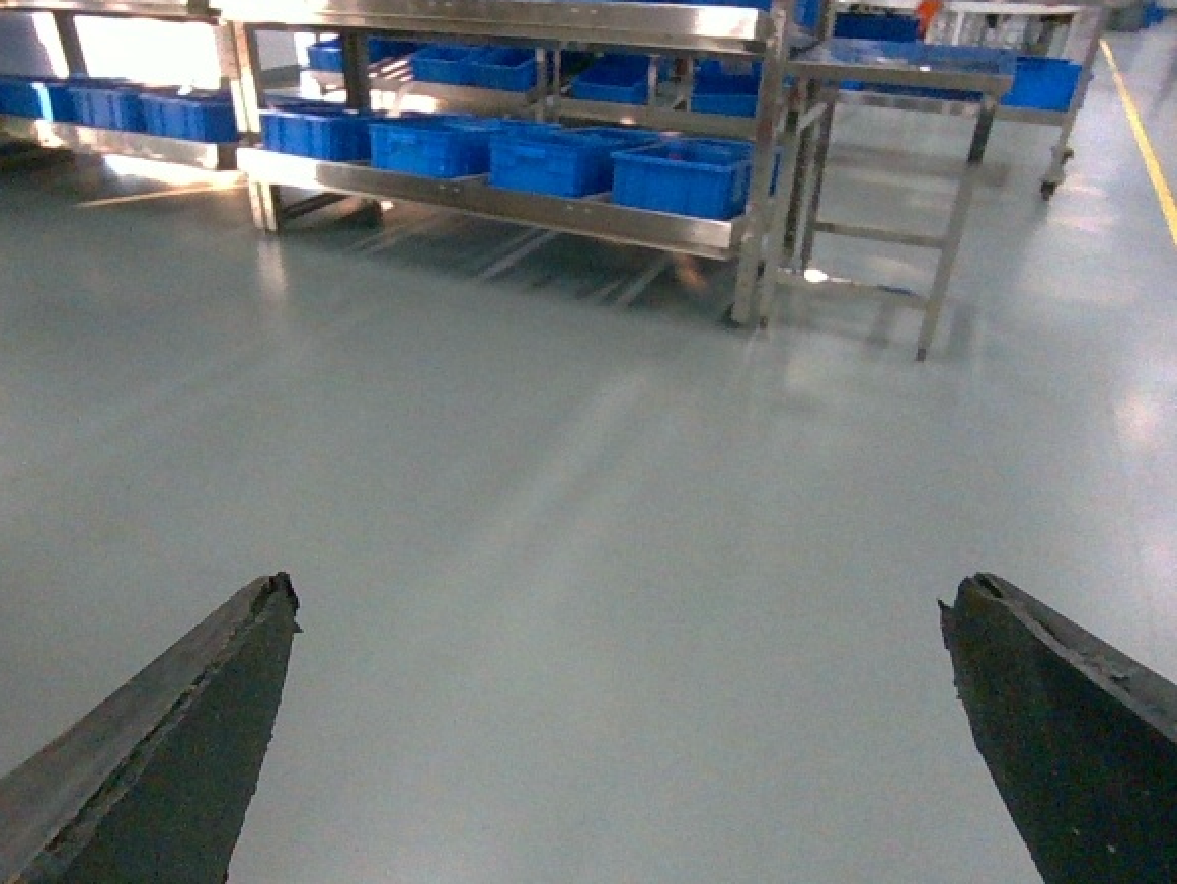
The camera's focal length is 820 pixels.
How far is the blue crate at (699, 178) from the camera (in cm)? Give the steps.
Actual span ≈ 39.0 cm
Edges: (615, 174), (749, 181)
Span in pixels = sqrt((749 - 615)^2 + (181 - 174)^2) = 134 px
Depth = focal length * actual span / span in pixels = 820 * 39.0 / 134 = 238.7 cm
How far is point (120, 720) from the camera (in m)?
0.07
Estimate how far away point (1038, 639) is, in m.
0.09
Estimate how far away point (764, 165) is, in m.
2.29
